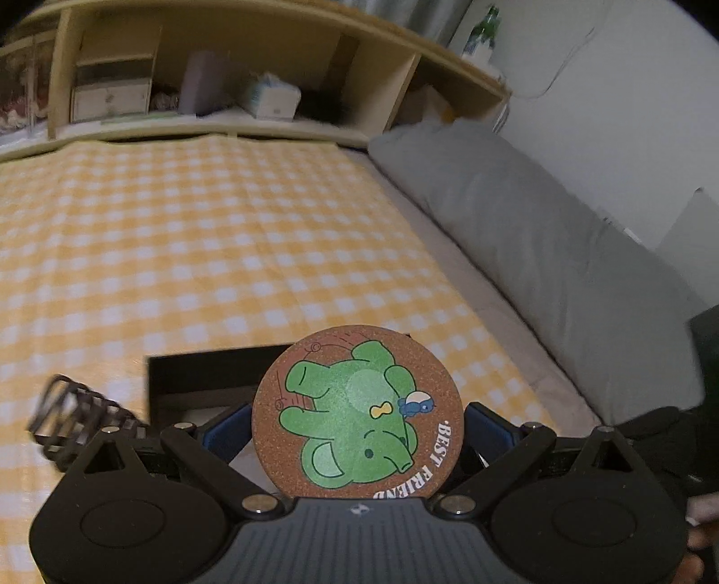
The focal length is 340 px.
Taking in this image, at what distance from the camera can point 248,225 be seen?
1.259ft

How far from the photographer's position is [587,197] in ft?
2.06

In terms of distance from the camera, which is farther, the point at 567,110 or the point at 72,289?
the point at 567,110

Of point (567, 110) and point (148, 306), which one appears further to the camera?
point (567, 110)

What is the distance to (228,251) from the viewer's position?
0.35 metres

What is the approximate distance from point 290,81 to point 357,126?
0.23m

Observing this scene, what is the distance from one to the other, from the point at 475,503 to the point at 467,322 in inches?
14.71

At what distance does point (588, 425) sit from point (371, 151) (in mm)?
655

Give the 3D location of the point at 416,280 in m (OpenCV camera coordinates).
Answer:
(0.076, -0.063, 0.436)

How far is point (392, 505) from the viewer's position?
0.06m

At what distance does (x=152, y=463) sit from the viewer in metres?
0.08

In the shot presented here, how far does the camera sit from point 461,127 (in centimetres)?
63.5

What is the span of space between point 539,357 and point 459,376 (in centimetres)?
18.0

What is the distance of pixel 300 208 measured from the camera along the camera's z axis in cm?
44.6

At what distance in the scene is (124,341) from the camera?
239mm

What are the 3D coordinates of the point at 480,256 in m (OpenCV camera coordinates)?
(0.198, -0.118, 0.514)

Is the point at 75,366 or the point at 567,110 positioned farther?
the point at 567,110
